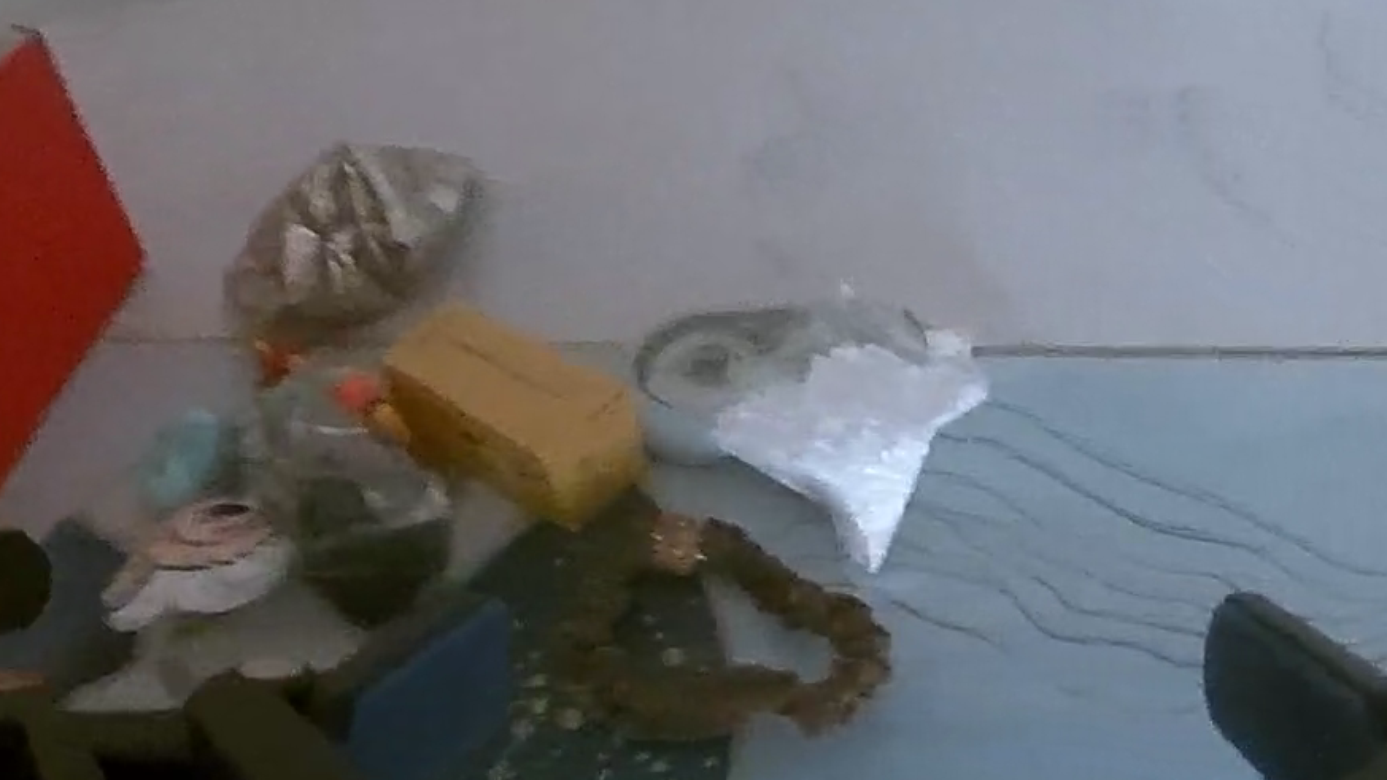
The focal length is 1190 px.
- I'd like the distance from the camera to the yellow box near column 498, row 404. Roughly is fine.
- about 0.29 meters
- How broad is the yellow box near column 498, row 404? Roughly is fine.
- about 0.04 meters
